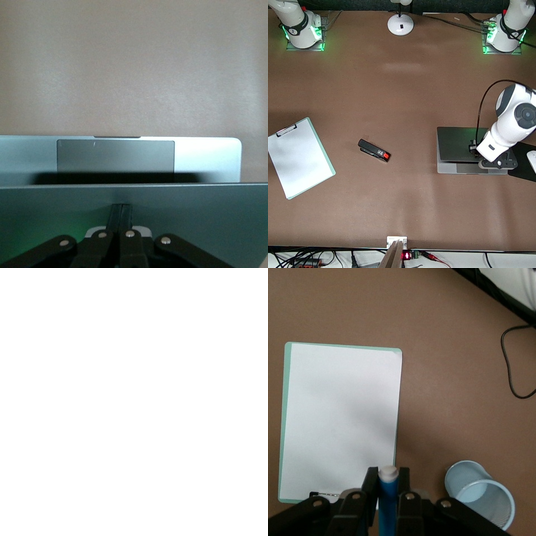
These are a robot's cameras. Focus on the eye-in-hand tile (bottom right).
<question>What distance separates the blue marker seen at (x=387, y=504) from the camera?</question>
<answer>14.6 centimeters from the camera.</answer>
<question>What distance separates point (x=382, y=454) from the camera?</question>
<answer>40.7 centimeters from the camera.</answer>
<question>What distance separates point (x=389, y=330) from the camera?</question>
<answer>40.1 centimeters from the camera.</answer>
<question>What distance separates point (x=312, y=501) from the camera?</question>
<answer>11.0 centimeters from the camera.</answer>
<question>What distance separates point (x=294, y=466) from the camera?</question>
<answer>41.3 centimeters from the camera.</answer>
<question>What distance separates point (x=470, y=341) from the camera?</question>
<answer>39.7 centimeters from the camera.</answer>
